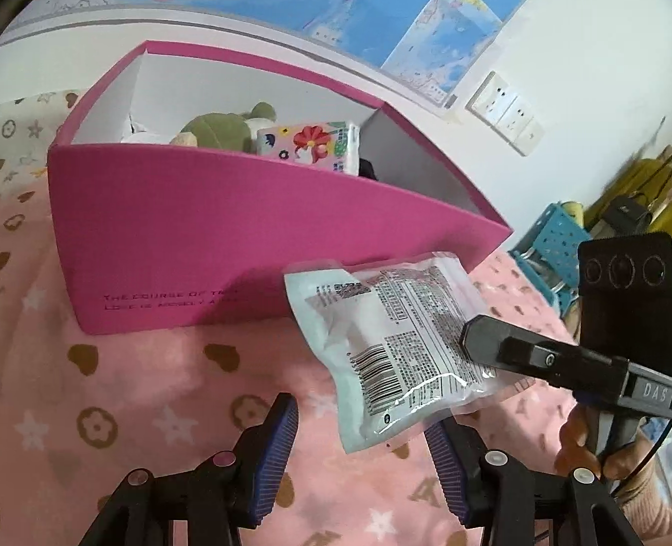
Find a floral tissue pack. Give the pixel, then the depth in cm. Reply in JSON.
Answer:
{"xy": [310, 144], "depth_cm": 20.2}

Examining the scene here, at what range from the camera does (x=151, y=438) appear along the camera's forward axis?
102 mm

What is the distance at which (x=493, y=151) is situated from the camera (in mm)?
509

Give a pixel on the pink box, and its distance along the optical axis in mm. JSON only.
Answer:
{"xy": [240, 249], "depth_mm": 126}

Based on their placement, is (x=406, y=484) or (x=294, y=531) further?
(x=406, y=484)

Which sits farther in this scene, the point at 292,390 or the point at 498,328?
the point at 292,390

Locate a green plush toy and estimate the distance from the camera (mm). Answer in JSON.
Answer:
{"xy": [220, 129], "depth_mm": 202}

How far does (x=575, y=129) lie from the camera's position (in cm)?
52.0

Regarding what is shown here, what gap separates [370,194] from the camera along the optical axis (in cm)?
12.9

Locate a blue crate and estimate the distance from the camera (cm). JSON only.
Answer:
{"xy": [555, 239], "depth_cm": 75.7}

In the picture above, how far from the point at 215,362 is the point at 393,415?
96mm

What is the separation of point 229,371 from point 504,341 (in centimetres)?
13.0

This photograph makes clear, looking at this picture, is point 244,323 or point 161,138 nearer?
point 244,323

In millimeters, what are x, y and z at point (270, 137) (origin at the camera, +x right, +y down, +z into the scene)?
(-49, -101, 209)

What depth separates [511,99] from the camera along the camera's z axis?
1.353 feet

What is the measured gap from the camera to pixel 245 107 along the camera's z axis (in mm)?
280

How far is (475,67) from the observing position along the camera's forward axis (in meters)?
0.352

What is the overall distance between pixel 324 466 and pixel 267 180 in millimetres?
129

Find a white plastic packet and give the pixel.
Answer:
[400, 349]

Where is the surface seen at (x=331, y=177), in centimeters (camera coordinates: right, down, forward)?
(-0.2, -3.6, 11.4)

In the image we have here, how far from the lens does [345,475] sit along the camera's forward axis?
0.423 ft

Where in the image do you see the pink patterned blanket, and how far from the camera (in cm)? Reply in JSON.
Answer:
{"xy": [110, 419], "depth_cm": 9.8}

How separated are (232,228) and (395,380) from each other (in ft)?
0.270
